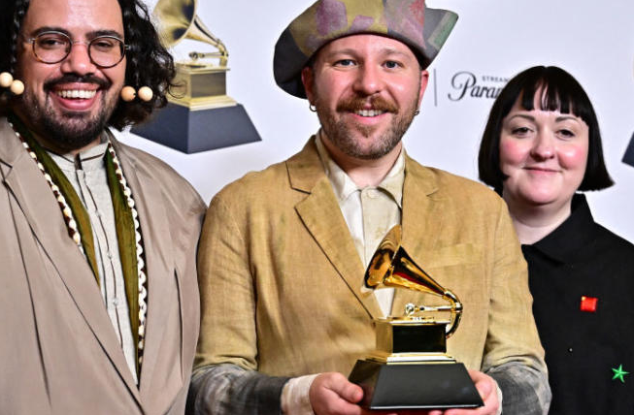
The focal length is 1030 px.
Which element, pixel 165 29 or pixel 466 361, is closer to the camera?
pixel 466 361

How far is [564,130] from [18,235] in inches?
56.5

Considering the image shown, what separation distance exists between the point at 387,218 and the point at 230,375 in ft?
1.58

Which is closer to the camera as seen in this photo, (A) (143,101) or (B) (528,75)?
(A) (143,101)

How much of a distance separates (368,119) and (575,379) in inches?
32.6

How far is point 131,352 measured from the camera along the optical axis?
6.52ft

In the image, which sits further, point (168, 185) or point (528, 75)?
point (528, 75)

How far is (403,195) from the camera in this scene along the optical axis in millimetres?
2242

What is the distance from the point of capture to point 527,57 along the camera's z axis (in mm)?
3831

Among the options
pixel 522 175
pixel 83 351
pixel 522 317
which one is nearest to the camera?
pixel 83 351

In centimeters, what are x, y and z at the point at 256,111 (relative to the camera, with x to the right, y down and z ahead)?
(-19, -31, 333)

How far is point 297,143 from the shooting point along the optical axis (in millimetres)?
3392

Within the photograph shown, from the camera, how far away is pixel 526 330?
223 centimetres

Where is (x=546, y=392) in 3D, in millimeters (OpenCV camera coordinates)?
(474, 384, 2160)

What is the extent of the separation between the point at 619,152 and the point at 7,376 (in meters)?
2.73

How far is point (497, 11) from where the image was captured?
3794 mm

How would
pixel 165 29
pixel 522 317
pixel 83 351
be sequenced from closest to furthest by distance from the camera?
pixel 83 351 → pixel 522 317 → pixel 165 29

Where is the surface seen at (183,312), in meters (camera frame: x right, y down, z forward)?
(-0.27, 0.21, 2.07)

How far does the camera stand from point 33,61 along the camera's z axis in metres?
2.06

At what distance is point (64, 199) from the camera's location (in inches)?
80.1

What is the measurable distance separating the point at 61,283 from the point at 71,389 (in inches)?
7.8

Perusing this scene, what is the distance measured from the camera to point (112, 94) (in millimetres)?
2136

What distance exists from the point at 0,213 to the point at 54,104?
0.89ft
